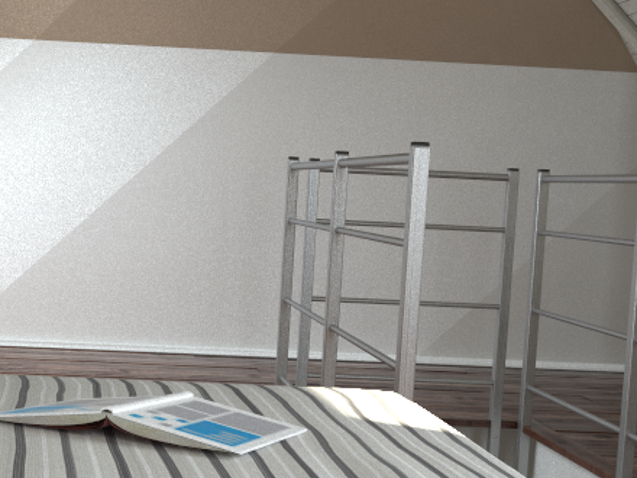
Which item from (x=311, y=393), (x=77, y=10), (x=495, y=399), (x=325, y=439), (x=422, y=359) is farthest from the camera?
(x=422, y=359)

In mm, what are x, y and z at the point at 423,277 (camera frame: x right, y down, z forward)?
(446, 169, 5605)

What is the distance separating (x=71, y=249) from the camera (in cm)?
533

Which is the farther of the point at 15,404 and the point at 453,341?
the point at 453,341

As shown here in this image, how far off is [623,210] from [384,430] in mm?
4496

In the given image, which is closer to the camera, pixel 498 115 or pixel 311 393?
pixel 311 393

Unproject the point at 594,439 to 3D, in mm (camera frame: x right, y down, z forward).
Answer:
(844, 623, 4050)

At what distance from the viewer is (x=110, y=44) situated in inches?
209

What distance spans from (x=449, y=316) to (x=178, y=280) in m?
1.19

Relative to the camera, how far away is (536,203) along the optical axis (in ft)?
13.8

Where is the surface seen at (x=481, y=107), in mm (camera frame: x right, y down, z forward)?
(686, -556, 5615)

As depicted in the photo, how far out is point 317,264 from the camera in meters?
5.52

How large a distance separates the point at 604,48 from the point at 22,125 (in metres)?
2.48

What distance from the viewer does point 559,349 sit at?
5730 mm

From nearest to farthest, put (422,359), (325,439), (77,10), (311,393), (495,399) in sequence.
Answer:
(325,439) → (311,393) → (495,399) → (77,10) → (422,359)

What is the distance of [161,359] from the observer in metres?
5.17

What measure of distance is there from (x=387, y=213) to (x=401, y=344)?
3.05 metres

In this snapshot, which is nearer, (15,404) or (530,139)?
(15,404)

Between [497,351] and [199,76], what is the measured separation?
6.23 feet

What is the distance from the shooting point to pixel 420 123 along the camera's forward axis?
5571 mm

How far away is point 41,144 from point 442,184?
173 centimetres

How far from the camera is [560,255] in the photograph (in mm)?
5710

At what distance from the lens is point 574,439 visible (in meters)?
4.03
